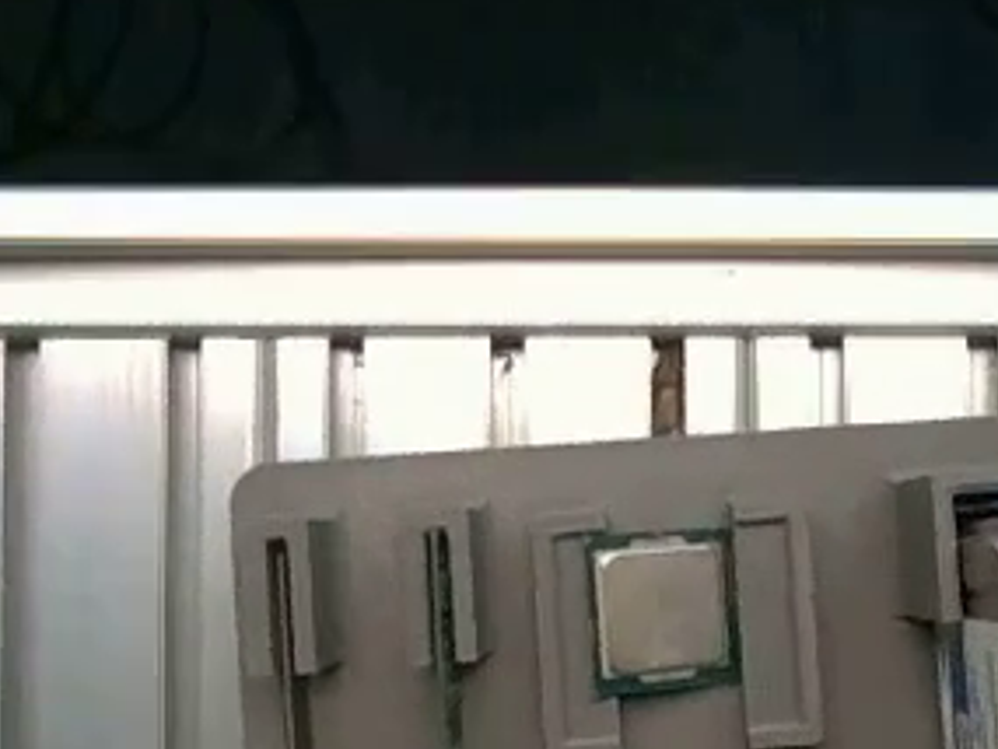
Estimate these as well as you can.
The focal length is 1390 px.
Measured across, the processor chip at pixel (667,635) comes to 0.033 m.
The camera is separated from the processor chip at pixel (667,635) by 0.326 m.
